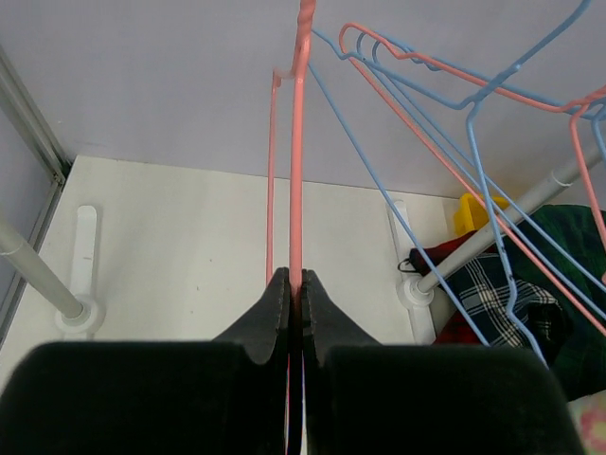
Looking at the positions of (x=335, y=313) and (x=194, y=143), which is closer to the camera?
(x=335, y=313)

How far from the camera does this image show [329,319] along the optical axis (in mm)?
94

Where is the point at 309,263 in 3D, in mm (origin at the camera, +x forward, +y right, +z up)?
(653, 8, -56)

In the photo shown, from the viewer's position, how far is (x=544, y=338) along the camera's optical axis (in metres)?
0.488

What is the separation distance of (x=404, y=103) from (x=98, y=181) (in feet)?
1.767

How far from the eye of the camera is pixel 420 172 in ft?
2.321

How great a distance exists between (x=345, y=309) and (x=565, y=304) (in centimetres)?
52.2

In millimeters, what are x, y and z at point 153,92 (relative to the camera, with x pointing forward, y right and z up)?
(539, -222, 204)

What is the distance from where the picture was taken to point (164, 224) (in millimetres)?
639

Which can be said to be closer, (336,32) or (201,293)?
(336,32)

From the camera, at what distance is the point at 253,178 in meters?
0.719

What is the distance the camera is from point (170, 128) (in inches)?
23.88

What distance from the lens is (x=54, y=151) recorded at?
0.633 metres

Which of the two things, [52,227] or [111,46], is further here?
[52,227]

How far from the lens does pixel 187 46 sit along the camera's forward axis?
47.3cm

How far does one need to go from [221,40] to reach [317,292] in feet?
1.480

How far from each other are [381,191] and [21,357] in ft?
2.451

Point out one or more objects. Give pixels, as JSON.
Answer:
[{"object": "pink hanger", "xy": [298, 142]}]
